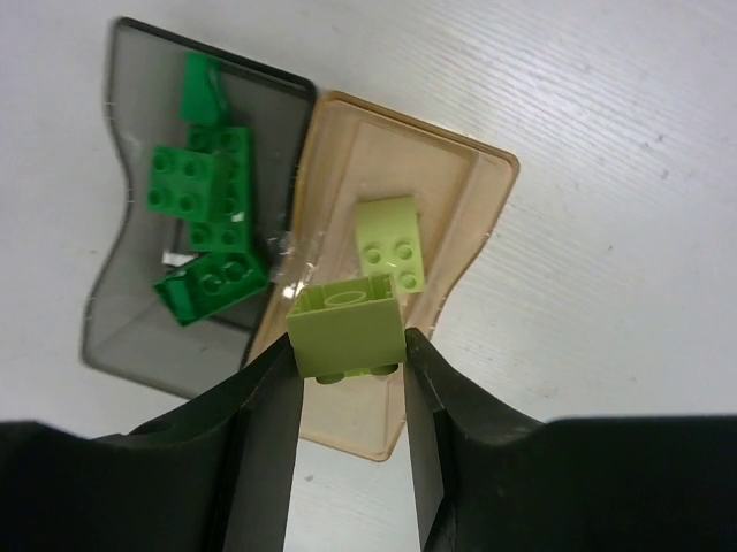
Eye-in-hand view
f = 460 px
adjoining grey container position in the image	127,328
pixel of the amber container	466,196
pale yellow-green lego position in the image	346,324
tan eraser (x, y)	not visible
